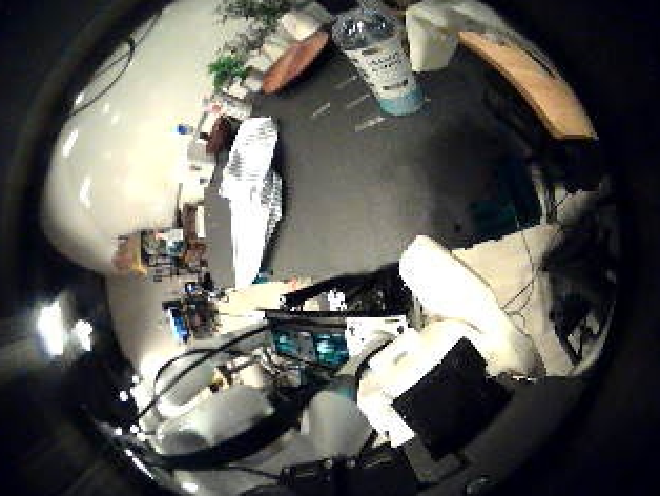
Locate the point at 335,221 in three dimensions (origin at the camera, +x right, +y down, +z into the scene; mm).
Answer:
(9, -43, 260)

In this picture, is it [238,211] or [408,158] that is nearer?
[408,158]

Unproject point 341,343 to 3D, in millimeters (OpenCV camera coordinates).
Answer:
(29, 236, 355)

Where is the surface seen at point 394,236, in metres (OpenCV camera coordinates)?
(0.086, -0.015, 0.205)

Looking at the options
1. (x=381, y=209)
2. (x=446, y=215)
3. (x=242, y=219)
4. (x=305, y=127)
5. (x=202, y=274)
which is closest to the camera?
(x=446, y=215)

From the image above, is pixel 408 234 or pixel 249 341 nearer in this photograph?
pixel 408 234

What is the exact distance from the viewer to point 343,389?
0.165 m

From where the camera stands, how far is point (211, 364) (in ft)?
1.117

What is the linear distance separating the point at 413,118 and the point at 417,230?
6.57 inches

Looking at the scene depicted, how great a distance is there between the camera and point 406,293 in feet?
2.142

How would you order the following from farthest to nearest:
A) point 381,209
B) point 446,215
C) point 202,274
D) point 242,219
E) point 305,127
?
point 202,274, point 242,219, point 305,127, point 381,209, point 446,215

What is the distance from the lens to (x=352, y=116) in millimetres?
229

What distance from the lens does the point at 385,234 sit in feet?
0.694

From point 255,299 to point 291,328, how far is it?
1.865m

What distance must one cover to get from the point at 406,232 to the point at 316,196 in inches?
6.69

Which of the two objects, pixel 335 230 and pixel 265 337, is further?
pixel 265 337

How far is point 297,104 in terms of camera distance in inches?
12.15

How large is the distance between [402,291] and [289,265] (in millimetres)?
552

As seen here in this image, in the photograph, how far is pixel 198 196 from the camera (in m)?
1.273

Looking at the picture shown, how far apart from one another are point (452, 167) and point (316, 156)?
23.3cm

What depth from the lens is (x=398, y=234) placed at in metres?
0.201

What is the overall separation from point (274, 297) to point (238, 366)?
1.484 meters

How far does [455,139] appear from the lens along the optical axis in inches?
5.64
